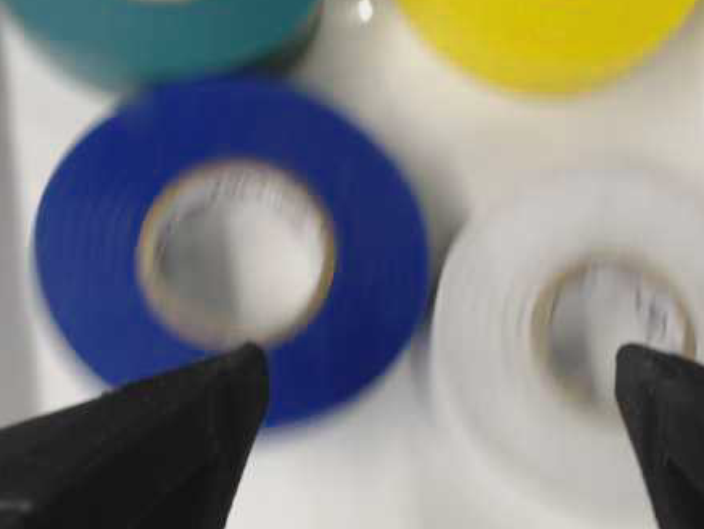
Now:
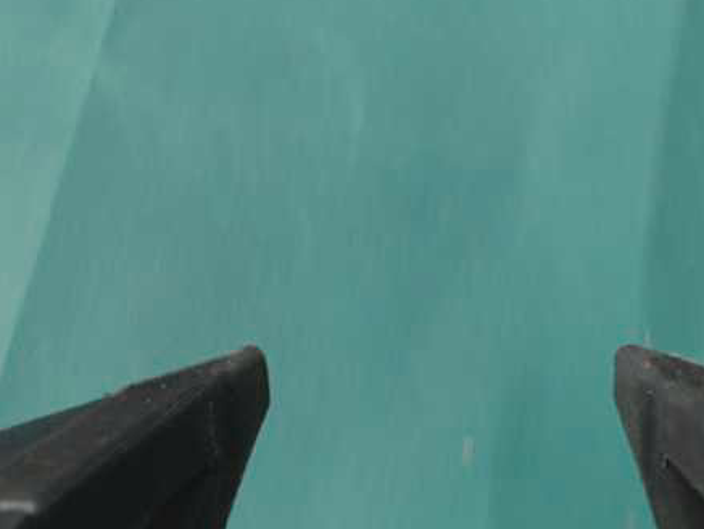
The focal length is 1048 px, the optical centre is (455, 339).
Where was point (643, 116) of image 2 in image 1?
out of view
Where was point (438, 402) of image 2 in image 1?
out of view
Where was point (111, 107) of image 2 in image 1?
out of view
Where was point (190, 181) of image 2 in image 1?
out of view
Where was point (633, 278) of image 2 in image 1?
out of view
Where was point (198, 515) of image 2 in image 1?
on the gripper
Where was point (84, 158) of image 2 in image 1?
out of view
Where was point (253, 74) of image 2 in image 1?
out of view
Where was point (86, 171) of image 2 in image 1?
out of view
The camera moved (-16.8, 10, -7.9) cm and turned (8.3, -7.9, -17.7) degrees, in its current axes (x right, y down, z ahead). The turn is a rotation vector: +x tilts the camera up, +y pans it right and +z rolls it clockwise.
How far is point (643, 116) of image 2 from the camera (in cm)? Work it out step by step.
Match in image 1: out of view, so can't triangulate
Depth ≈ 28.0 cm
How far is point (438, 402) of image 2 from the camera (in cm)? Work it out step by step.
Match in image 1: out of view, so can't triangulate
Depth ≈ 25.2 cm
